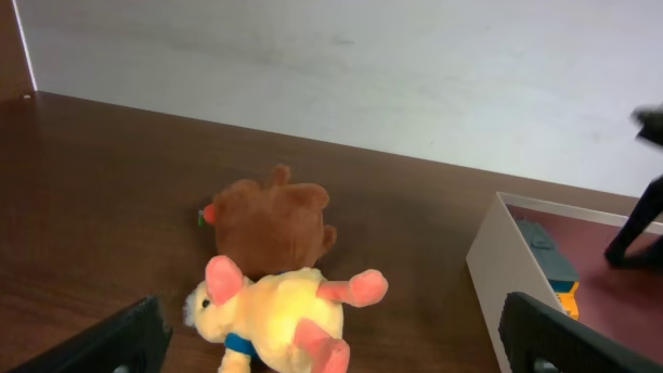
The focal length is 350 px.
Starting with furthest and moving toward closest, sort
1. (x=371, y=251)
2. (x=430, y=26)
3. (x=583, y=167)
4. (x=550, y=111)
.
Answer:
(x=583, y=167), (x=550, y=111), (x=430, y=26), (x=371, y=251)

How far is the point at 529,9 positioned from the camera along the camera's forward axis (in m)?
0.503

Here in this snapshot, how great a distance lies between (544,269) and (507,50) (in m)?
0.375

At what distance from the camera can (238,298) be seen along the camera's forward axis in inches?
9.66

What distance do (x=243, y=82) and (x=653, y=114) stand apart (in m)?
0.527

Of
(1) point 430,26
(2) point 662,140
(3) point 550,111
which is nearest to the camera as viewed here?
(2) point 662,140

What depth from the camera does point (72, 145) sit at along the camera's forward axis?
48.5cm

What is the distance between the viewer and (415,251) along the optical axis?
1.315 feet

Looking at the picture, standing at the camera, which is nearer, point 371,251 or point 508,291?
point 508,291

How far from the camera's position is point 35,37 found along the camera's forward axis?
0.585 metres

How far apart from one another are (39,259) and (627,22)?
775 mm

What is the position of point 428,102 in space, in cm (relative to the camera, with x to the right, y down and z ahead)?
(16.1, -13.9, 58.0)

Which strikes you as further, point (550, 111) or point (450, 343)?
point (550, 111)

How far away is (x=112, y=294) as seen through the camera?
28.9 cm

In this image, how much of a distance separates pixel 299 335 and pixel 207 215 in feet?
0.601

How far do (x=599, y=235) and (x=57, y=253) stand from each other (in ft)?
1.746

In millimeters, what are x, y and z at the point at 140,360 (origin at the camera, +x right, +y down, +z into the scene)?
(-46, 42, 85)

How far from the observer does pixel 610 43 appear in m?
0.516

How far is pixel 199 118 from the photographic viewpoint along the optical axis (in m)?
0.628

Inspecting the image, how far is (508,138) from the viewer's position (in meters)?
0.600

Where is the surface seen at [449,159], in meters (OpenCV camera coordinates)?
(0.211, -0.048, 0.628)

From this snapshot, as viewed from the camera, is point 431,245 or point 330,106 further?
point 330,106

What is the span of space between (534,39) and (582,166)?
0.250 meters
